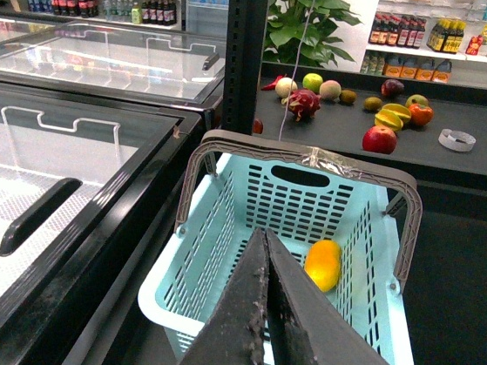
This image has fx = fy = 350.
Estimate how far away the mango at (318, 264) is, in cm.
59.6
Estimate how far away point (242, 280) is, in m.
0.076
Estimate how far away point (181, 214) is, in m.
0.452
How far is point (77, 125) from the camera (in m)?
0.881
